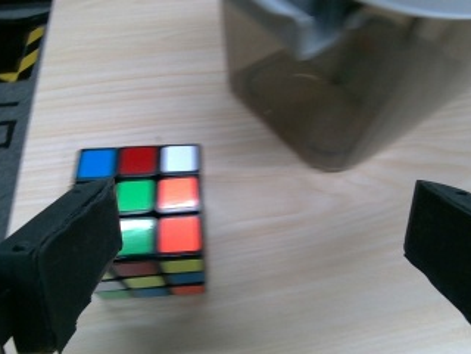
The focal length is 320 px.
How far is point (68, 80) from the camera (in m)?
0.258
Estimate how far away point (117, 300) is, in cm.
16.7
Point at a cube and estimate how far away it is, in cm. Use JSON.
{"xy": [159, 264], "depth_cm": 12.9}
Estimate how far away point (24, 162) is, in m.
0.213
